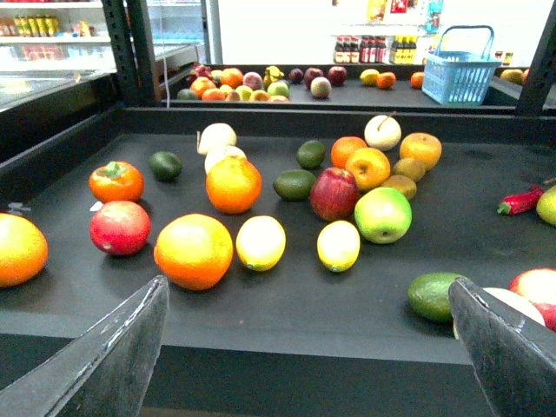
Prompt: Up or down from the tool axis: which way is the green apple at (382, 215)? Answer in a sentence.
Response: It's down in the gripper's frame.

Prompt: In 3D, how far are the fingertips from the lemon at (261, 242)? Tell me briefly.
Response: Looks like 14.7 inches.

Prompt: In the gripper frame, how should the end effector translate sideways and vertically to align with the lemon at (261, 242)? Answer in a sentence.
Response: Go 1.2 inches to the left and 8.0 inches down.

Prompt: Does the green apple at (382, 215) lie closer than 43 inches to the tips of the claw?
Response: Yes

